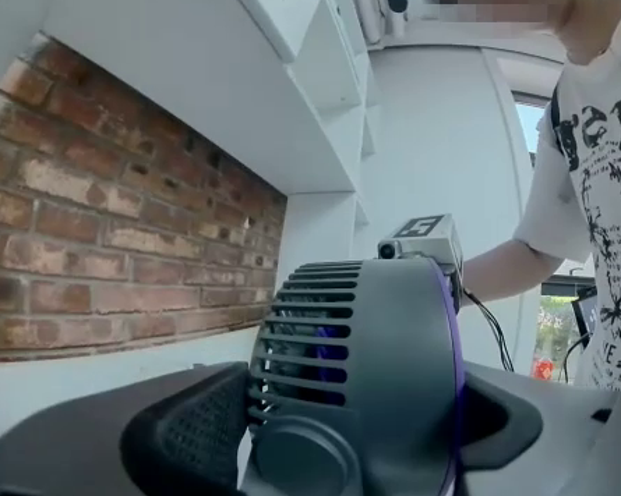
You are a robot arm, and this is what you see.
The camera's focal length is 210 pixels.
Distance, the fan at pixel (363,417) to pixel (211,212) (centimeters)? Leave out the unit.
58.5
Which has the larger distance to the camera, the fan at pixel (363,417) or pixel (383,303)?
pixel (383,303)
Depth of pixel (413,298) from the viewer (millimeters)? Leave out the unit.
81
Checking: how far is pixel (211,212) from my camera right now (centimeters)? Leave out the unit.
54.8
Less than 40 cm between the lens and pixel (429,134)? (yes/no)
No
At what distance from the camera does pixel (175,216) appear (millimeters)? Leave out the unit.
453
